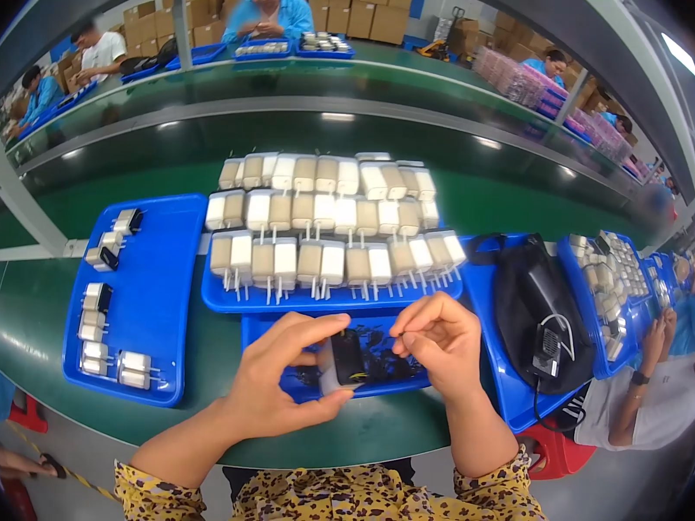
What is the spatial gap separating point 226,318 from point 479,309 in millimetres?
358

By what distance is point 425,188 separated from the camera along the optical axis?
12.60 inches

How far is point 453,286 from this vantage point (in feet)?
1.092

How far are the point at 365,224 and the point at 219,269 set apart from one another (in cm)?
16.3

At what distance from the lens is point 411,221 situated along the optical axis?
0.937 feet

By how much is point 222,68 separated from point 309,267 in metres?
1.162

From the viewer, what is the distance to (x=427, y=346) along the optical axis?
207 millimetres

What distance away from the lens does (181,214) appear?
14.61 inches

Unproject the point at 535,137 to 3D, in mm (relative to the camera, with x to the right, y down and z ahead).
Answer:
(1269, -833, 1326)

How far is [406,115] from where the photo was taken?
1.521 meters

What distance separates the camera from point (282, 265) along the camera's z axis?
266mm

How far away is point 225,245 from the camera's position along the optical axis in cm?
26.5

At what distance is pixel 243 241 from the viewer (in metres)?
0.272

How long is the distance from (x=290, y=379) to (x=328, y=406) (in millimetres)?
134

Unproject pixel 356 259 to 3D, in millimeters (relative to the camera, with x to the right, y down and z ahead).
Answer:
(10, -1, 284)

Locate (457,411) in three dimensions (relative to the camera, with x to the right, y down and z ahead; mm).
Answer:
(117, 159, 232)
